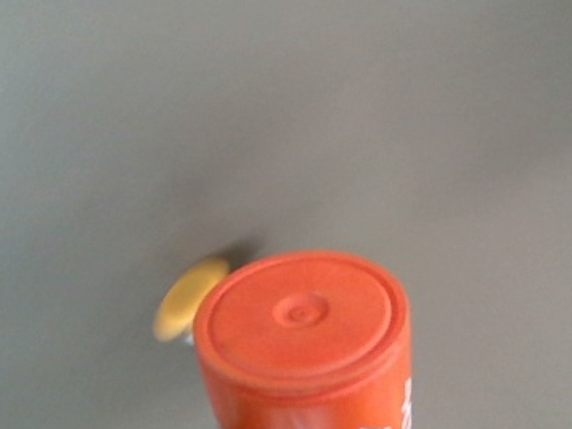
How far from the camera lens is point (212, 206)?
298 millimetres

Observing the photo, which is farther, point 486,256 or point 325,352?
point 486,256

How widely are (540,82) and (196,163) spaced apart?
0.161 metres

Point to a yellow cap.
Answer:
(188,299)

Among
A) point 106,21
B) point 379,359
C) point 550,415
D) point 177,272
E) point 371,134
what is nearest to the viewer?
point 379,359

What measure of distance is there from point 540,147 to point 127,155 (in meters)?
0.192

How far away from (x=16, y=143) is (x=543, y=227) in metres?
0.252

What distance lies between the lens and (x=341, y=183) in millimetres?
295

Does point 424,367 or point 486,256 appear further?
point 424,367

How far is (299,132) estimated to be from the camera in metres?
0.284

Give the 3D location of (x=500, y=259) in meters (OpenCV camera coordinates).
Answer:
(0.113, 0.024, 0.316)

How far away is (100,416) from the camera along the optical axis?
35.0cm

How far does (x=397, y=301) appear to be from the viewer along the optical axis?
0.134 metres

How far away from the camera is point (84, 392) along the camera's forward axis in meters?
0.342

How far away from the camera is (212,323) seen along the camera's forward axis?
0.445 ft

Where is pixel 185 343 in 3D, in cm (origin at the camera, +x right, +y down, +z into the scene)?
(-5.2, 6.7, 33.1)

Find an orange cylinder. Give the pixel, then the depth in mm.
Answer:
(315, 413), 120 mm

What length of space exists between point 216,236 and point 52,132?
84mm

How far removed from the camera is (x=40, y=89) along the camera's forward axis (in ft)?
0.894
